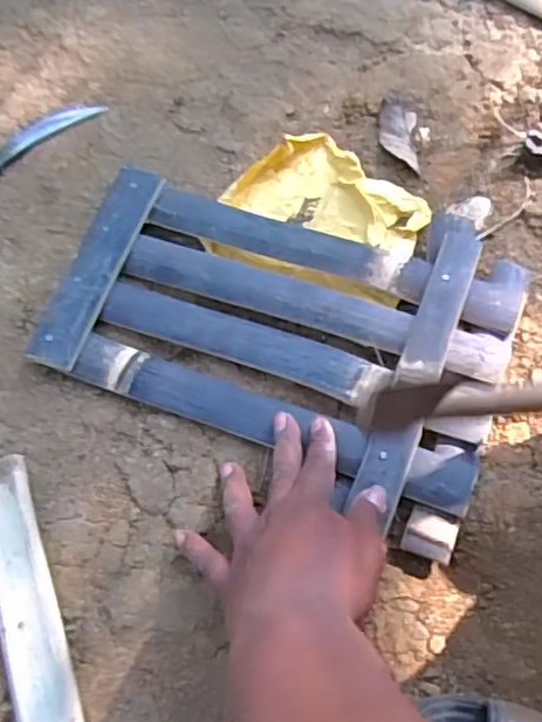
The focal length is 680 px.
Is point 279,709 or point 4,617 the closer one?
point 279,709

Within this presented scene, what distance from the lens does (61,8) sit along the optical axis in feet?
2.40

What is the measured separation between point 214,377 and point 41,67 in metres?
0.38

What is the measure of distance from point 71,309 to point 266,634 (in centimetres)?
32.5

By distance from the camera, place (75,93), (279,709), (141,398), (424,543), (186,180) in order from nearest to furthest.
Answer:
1. (279,709)
2. (424,543)
3. (141,398)
4. (186,180)
5. (75,93)

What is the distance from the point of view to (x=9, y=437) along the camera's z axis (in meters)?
0.53

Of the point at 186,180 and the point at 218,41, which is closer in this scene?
the point at 186,180

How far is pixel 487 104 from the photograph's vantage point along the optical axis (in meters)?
0.60

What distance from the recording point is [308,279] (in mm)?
537

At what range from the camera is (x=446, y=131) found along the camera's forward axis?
0.60m

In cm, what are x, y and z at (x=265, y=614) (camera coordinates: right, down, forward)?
(-0.1, 12.2, 32.3)

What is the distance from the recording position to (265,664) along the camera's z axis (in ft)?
0.93

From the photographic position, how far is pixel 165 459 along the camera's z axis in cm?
50.2

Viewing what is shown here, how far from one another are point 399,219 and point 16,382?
33.1 centimetres

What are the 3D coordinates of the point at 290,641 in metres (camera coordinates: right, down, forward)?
(0.010, 0.121, 0.288)

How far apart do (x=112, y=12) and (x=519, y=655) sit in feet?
2.25

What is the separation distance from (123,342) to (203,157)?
0.622 ft

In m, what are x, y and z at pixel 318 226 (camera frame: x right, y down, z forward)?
(0.044, -0.113, 0.580)

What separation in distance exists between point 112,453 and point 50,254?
0.613 ft

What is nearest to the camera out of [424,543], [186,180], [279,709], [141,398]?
[279,709]

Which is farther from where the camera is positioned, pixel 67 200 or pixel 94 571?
pixel 67 200

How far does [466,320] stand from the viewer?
0.49 meters

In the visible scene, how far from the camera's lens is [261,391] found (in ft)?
1.68
